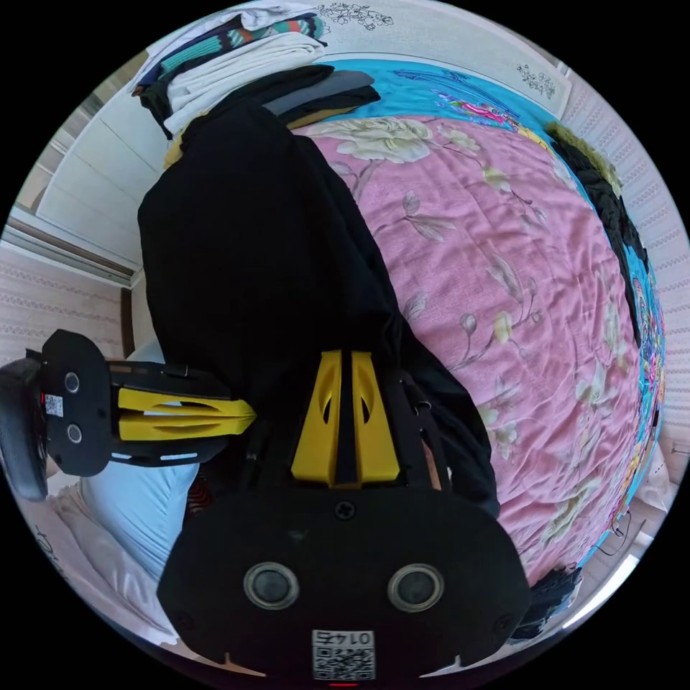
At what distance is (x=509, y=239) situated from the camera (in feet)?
0.596

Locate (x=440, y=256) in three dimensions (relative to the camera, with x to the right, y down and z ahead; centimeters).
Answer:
(10.0, -9.9, 18.1)

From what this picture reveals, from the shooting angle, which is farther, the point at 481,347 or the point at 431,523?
the point at 481,347

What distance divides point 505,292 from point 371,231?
0.163 metres

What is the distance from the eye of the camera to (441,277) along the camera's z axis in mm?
180

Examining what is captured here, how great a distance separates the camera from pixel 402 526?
0.129ft

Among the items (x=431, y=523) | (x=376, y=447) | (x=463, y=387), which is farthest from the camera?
(x=463, y=387)

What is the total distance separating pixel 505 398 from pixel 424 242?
18.8 centimetres

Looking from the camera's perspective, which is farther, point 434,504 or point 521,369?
point 521,369

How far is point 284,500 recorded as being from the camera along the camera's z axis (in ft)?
0.150

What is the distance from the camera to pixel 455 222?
0.188m

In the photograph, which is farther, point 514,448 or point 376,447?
point 514,448

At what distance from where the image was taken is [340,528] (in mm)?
40

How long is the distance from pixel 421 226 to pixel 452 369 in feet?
0.512

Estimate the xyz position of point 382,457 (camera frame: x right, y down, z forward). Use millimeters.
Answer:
(13, 36, 63)

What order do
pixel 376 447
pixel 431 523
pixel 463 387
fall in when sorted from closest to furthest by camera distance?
pixel 431 523 < pixel 376 447 < pixel 463 387

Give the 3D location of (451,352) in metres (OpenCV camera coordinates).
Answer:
(0.103, 0.000, 0.177)

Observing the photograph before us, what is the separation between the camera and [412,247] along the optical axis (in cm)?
18.3

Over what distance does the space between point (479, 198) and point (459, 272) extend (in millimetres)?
146

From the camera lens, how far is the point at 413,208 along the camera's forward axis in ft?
0.616

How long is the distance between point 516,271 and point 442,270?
0.362ft

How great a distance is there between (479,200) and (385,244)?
17.1 cm

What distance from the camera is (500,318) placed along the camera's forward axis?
6.85 inches
